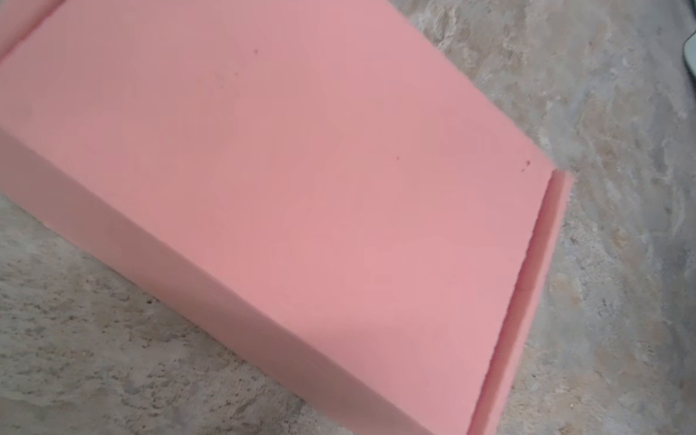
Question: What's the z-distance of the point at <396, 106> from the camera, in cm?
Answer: 13.0

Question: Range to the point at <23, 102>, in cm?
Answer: 7.8

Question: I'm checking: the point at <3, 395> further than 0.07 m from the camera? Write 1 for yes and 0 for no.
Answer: 1

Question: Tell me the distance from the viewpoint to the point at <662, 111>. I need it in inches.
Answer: 11.6

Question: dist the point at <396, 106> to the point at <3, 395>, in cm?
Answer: 13.7

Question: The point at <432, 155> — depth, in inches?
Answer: 5.2

